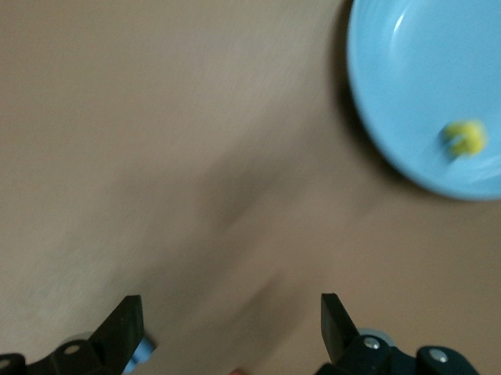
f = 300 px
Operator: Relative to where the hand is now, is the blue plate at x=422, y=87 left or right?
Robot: right
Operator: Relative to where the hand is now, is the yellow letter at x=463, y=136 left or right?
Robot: right
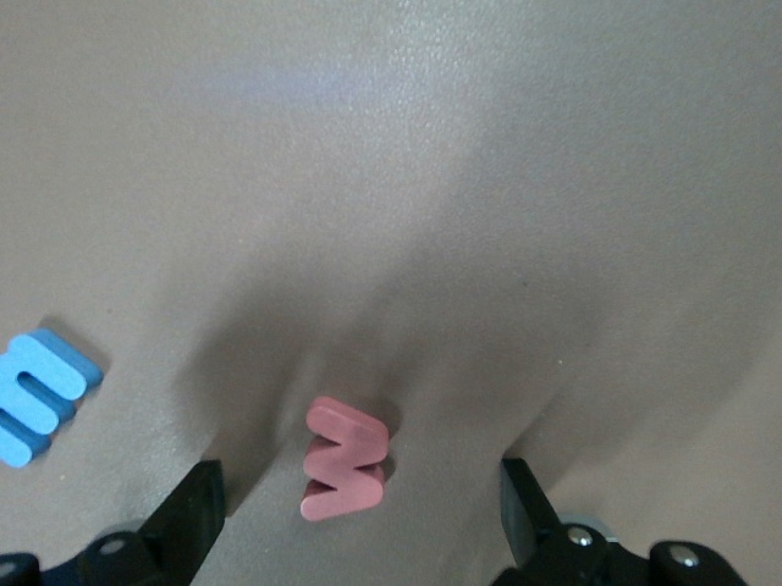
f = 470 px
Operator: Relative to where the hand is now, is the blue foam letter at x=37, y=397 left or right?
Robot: left
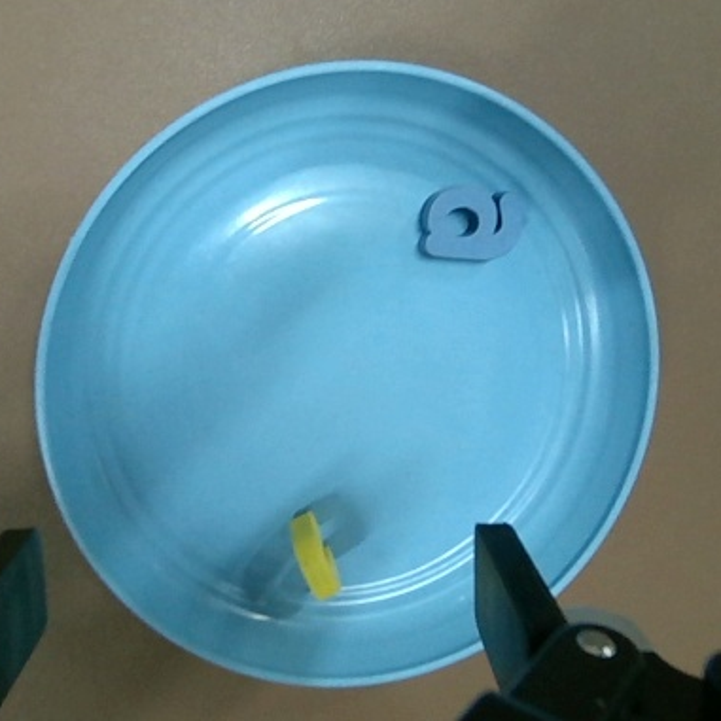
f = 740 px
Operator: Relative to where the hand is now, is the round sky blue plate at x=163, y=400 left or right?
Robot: left
